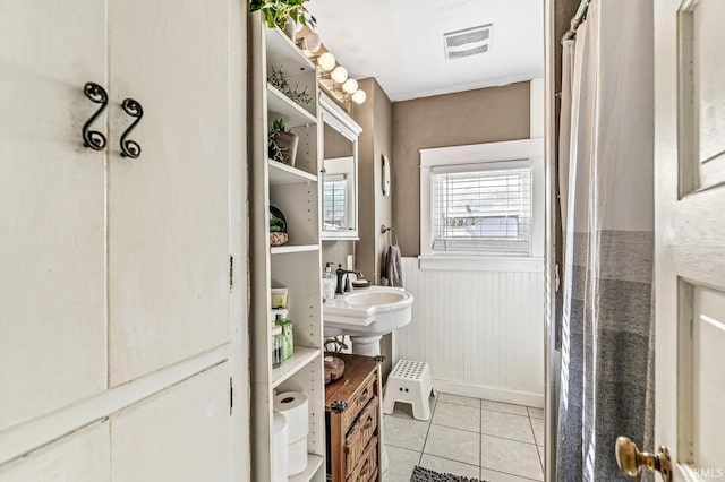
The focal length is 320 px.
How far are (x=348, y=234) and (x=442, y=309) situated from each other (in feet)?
3.42

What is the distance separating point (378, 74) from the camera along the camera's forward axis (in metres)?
2.26

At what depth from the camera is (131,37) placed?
52 centimetres

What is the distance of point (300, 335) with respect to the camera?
118 cm

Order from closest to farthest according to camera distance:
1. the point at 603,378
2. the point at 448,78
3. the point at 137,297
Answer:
the point at 137,297, the point at 603,378, the point at 448,78

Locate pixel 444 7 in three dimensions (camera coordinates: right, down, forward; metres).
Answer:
(0.41, -1.15, 1.60)

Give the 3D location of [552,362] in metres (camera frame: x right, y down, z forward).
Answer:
(0.71, 0.45, 1.21)

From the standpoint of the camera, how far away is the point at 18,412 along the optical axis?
38 cm

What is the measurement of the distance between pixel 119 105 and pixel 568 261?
3.95 ft

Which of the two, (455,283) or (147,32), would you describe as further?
(455,283)

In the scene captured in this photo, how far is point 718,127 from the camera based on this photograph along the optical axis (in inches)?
16.2

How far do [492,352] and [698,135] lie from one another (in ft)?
7.45

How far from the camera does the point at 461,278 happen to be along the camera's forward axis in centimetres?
251

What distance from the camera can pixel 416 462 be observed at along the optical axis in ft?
5.96

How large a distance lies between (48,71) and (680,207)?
0.89m

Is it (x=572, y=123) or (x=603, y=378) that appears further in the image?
(x=572, y=123)

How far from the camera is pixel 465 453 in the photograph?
189cm

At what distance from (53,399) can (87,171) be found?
302mm

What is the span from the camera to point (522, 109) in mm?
2393

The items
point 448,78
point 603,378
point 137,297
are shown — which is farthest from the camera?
point 448,78

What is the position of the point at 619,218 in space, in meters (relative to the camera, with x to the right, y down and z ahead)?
(0.65, -0.06, 0.82)

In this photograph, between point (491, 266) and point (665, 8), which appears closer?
point (665, 8)

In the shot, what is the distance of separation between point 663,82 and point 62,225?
937 millimetres
